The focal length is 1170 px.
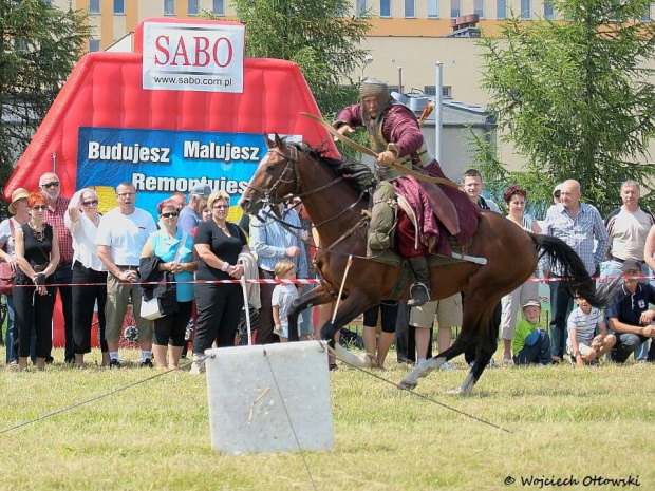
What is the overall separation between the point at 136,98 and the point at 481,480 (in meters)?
10.2

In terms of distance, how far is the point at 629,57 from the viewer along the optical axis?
24.7 m

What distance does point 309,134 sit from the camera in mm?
15859

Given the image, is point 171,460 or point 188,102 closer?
point 171,460

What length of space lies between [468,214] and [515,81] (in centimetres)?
1554

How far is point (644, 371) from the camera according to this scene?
12.5 metres

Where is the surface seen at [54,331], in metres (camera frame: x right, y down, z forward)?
(-3.57, 1.12, 15.30)

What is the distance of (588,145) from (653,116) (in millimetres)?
1600

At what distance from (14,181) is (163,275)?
11.5ft

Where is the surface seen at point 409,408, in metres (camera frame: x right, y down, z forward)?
(0.64, 1.26, 9.09)

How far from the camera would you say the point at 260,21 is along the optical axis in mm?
30938

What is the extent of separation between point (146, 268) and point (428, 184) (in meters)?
3.90

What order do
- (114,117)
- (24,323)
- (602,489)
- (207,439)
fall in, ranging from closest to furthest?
(602,489), (207,439), (24,323), (114,117)

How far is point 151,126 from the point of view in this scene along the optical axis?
611 inches

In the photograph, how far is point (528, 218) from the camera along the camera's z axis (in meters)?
13.8

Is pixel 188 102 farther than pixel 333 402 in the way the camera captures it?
Yes

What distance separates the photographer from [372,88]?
970 cm

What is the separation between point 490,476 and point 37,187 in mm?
9850

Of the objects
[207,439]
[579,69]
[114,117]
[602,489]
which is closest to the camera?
[602,489]

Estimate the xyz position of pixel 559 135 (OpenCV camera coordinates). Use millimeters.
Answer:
(4916, -2329, 24812)

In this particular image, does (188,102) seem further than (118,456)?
Yes

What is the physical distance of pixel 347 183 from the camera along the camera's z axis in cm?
1001

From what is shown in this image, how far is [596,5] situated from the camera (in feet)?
80.4
